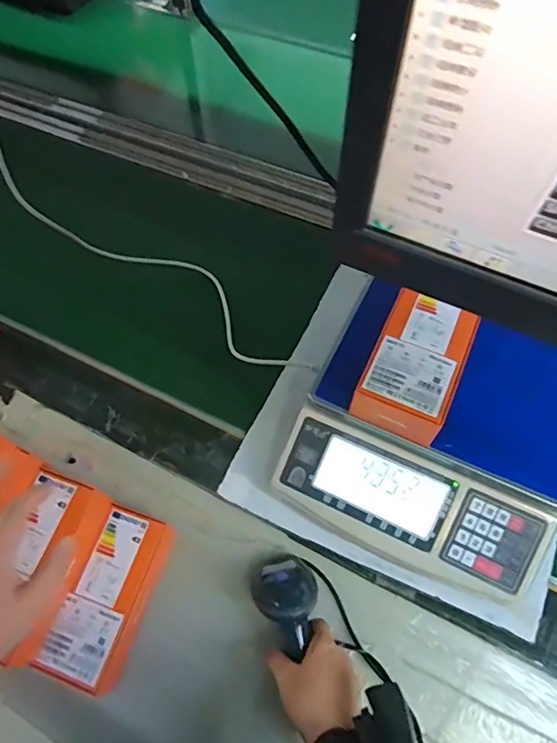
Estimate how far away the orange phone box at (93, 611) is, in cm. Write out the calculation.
Opposite edges: (151, 518), (68, 684)
Actual span: about 21.0 cm
Apparent span = sqrt((151 - 68)^2 + (684 - 518)^2) = 186 px
Focal length: about 490 px
Distance from the camera = focal length * actual span / apparent span = 490 * 21.0 / 186 = 55.3 cm
